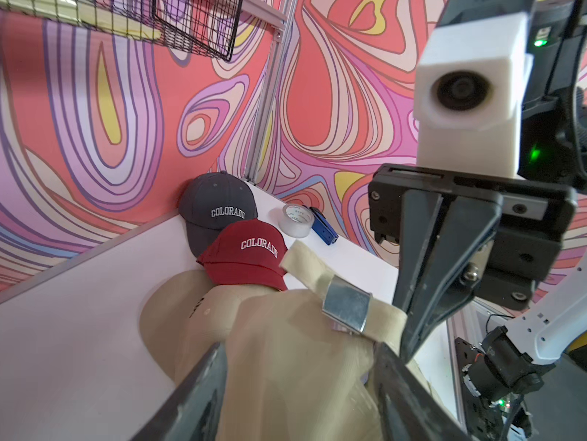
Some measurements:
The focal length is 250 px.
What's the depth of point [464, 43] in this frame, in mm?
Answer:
About 94mm.
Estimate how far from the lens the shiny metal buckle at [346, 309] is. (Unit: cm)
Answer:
About 10.9cm.
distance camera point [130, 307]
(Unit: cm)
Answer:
About 41.7cm.
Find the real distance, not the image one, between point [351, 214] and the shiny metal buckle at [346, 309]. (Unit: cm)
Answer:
About 73.5cm.
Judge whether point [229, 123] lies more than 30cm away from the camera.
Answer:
Yep.
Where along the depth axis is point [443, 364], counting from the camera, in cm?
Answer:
About 52.1cm.
